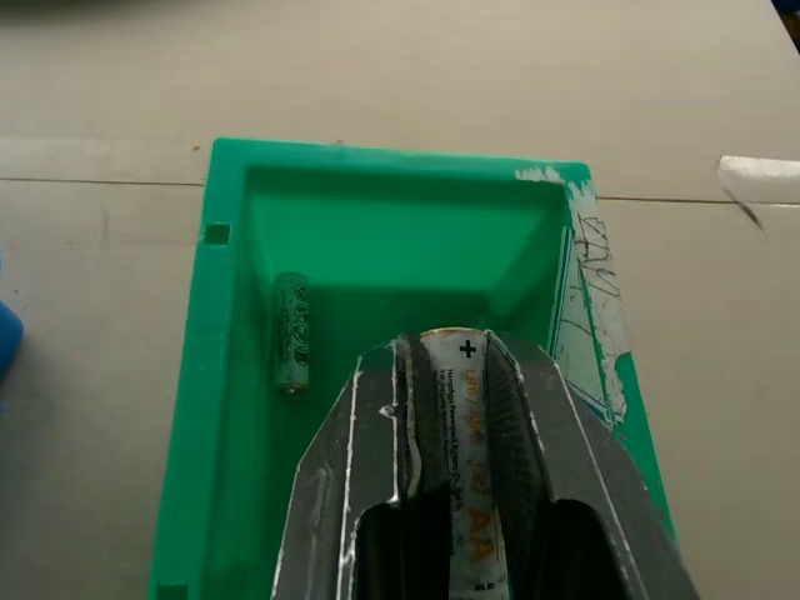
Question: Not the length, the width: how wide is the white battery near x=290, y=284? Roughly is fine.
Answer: 10 mm

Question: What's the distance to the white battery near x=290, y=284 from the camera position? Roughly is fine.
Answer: 170 mm

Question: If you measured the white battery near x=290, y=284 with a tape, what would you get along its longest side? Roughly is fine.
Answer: 41 mm

